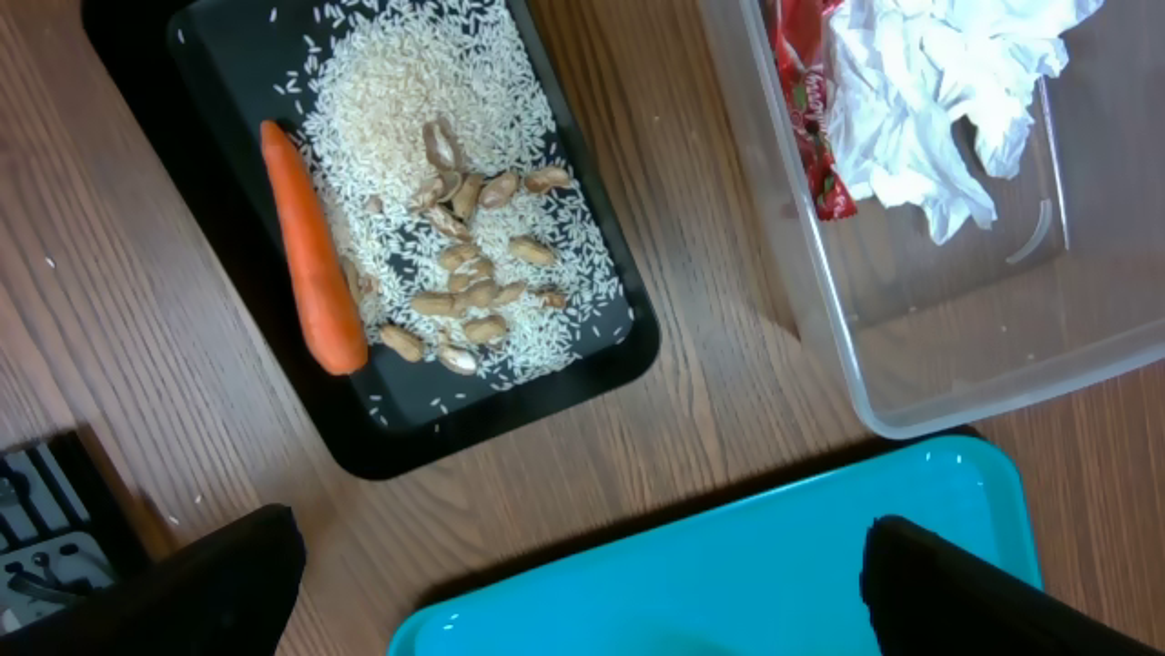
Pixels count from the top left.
Of the carrot or the red wrapper, which one would someone be wrong to call the one on the left in this photo? Answer: the red wrapper
Is the strip of image to the left of the black tray near (221, 179) narrower than the strip to its right? Answer: yes
Which is horizontally closer to the left edge of the image, the red wrapper or the rice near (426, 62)? Answer: the rice
Taking image rows numbered from the top, is the row of the carrot minus the row of the red wrapper positive or negative? Answer: positive
Which side edge, right or left, could the carrot reach with the shorter sideways trip? Answer: left
